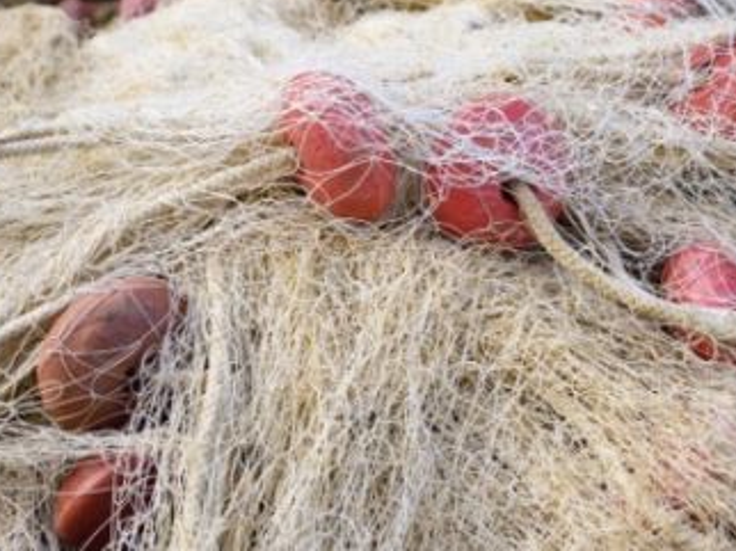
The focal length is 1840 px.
The red float seen at column 101, row 350 — real length? A rough figure will do. Answer: 4 inches.
